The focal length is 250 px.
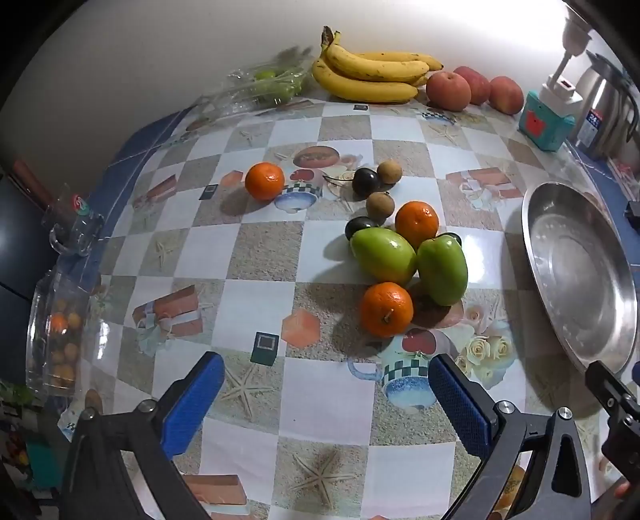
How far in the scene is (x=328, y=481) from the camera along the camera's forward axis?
136mm

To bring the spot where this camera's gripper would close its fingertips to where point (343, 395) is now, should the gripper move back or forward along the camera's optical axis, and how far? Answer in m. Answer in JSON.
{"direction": "forward", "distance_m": 0.032}

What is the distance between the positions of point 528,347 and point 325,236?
0.210 m

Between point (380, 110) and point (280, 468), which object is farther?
point (380, 110)

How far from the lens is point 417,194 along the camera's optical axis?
8.75 inches

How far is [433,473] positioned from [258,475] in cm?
13.3

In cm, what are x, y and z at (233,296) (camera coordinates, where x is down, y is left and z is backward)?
(1.3, 7.9, -20.4)

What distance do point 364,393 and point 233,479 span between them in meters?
0.131

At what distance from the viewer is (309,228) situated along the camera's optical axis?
22.2 centimetres

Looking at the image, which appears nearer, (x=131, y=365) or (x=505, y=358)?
(x=505, y=358)

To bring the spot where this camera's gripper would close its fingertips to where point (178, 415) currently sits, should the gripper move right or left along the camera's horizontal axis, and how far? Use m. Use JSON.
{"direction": "left", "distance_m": 0.049}

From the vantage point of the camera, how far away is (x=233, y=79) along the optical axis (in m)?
0.349

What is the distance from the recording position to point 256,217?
0.236 meters

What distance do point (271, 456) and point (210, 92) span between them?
1.746 feet

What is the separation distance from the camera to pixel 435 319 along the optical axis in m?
0.175

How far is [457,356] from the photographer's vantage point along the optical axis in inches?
6.37

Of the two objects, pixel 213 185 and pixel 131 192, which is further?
pixel 131 192

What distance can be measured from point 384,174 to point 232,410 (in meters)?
0.248

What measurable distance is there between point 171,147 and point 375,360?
0.456m

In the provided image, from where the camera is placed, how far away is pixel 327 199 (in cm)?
23.3

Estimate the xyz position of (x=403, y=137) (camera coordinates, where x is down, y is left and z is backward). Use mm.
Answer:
(-178, -98, -255)

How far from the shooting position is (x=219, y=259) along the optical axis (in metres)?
0.222

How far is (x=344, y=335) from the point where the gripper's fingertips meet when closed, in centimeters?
5.2

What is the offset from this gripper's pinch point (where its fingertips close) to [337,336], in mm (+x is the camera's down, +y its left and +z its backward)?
(6, -10, -49)

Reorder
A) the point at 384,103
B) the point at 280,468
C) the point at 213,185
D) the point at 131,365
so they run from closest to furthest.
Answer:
the point at 280,468
the point at 131,365
the point at 213,185
the point at 384,103

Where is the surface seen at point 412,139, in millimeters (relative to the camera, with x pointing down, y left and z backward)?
(-177, -110, -253)

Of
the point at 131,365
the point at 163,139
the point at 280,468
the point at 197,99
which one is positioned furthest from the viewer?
the point at 197,99
